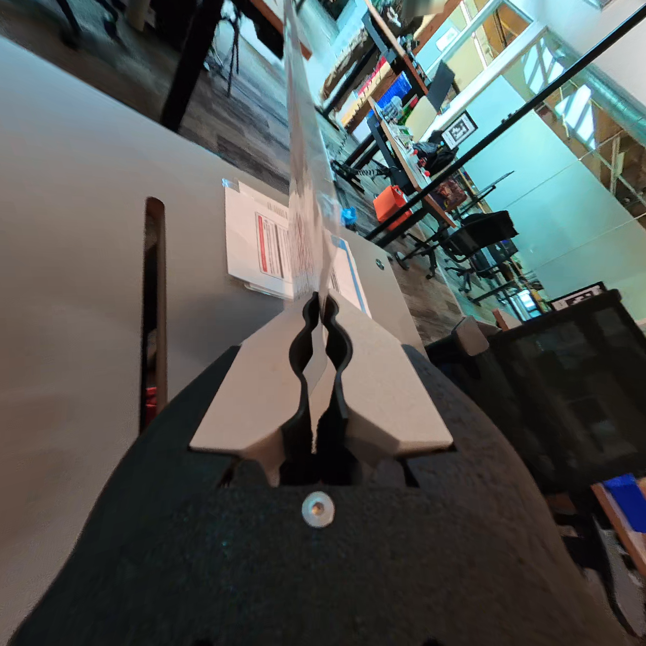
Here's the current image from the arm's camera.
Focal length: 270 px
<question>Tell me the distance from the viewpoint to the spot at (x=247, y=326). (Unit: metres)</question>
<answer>0.339 m.</answer>
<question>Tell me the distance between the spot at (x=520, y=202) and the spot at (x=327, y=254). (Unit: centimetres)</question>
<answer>444.0 cm.</answer>
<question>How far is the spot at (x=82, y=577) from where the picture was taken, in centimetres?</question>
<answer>4.5 cm.</answer>
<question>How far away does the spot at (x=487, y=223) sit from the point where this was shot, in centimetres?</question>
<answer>284.2 cm.</answer>
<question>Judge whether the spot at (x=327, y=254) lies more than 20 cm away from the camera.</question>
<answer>No.</answer>
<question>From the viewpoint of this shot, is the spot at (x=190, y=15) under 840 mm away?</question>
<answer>No.</answer>
